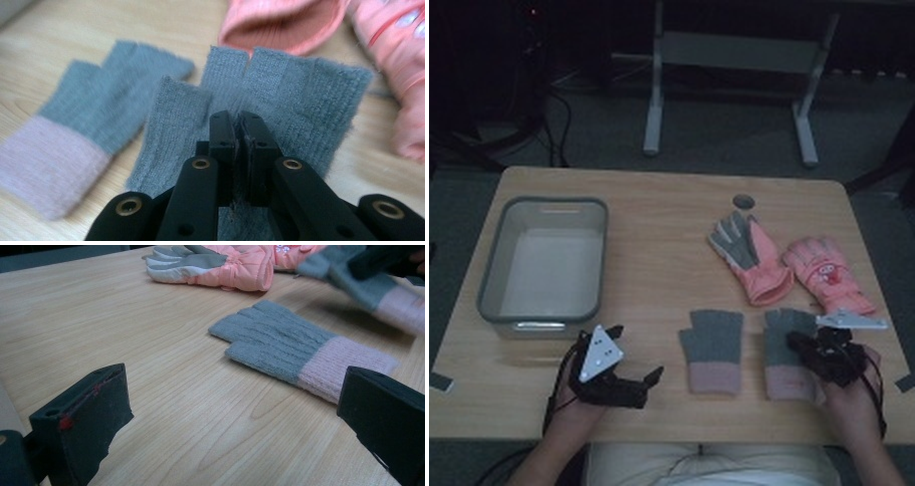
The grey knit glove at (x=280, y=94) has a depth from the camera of 3.9 inches.
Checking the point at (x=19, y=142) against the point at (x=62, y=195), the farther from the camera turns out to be the point at (x=19, y=142).
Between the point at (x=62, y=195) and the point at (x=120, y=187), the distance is 1.4 inches.
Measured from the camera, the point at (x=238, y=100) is 4.2 inches away.
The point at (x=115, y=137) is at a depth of 6.3 inches.
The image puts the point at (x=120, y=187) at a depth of 6.0 inches.
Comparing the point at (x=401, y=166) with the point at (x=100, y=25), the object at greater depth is the point at (x=100, y=25).
